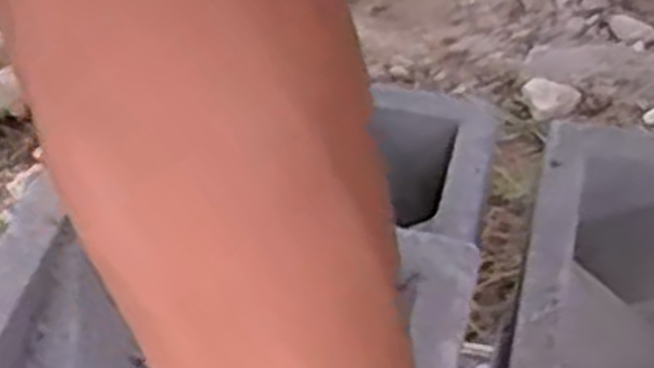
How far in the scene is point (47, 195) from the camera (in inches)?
18.03

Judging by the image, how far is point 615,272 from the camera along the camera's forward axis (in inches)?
23.22

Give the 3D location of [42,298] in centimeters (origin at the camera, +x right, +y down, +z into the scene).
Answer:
(-12.3, 4.9, 44.9)

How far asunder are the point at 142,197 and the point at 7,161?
109.3 cm

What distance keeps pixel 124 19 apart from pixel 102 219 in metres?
0.05

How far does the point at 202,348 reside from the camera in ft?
0.81

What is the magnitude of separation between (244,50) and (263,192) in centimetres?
3.0

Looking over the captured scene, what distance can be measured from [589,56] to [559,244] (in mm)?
1040

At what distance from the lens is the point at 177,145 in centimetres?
22.2

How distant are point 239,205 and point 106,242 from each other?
0.141ft

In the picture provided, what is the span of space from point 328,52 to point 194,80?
1.38 inches

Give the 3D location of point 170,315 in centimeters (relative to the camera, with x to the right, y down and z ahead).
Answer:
(-3.7, 3.1, 24.8)

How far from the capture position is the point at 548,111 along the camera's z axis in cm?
144.4

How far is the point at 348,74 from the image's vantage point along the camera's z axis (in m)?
0.24

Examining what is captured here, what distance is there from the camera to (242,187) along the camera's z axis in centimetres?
22.3

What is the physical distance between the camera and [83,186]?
0.812 feet

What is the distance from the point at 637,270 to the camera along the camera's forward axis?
58.5 centimetres

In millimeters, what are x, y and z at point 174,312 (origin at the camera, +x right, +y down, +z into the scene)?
(-36, 30, 247)
